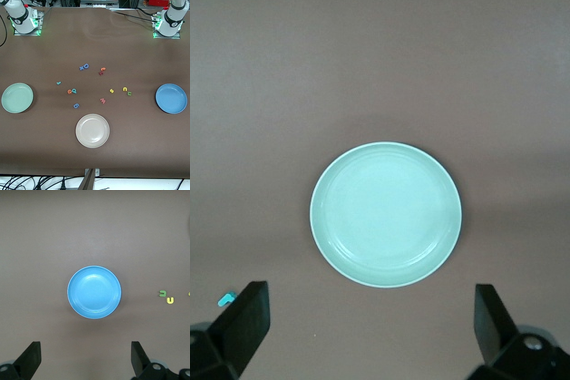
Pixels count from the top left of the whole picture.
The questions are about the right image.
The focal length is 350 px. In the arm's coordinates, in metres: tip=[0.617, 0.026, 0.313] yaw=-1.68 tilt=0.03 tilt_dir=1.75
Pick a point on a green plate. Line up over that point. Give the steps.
Green plate: at (386, 214)
Where the gripper would land: (395, 179)
Error right in the picture ≈ -0.013 m
Error up in the picture ≈ -0.050 m
Picture right, in the arm's axes = (cos(yaw), sin(yaw)) = (cos(-1.68), sin(-1.68)) = (-0.109, -0.994)
Picture up, in the arm's axes = (-sin(yaw), cos(yaw)) = (0.994, -0.109)
Move = error right × picture right + error up × picture up = -0.013 × (-0.109, -0.994) + (-0.050) × (0.994, -0.109) = (-0.048, 0.018) m
New position = tip + move = (0.617, 0.026) + (-0.048, 0.018) = (0.569, 0.044) m
Length of the move = √((-0.048)² + 0.018²) = 0.051 m
Lined up to begin with (within 0.02 m)? 0.051 ≥ 0.02, so no
